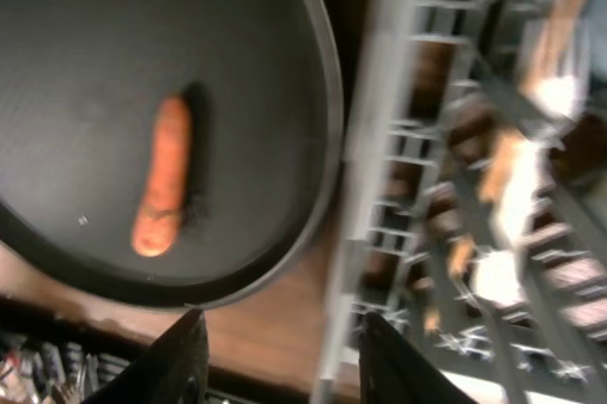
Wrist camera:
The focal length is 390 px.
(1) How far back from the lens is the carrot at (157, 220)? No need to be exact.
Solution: 28 centimetres
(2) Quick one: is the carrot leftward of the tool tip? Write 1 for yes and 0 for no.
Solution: 1
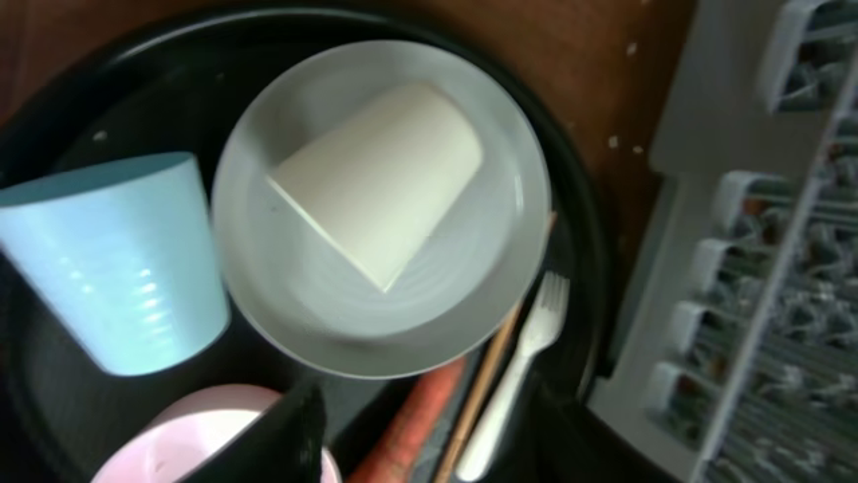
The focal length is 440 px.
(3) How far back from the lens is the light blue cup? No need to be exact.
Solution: 16 centimetres
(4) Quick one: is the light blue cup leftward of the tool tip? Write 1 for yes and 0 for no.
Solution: 1
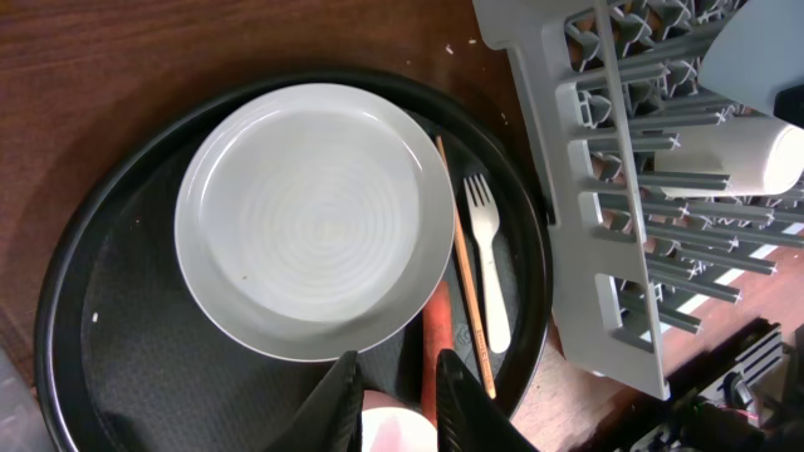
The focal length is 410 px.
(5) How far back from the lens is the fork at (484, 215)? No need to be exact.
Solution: 33 centimetres
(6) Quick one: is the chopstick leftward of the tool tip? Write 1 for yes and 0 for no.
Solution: 0
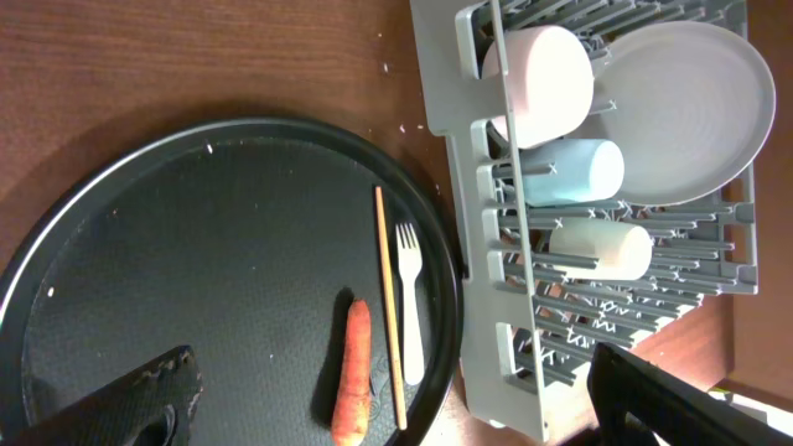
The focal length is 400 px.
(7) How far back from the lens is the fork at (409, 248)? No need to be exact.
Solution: 39 centimetres
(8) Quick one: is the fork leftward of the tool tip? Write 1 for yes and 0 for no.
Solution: 0
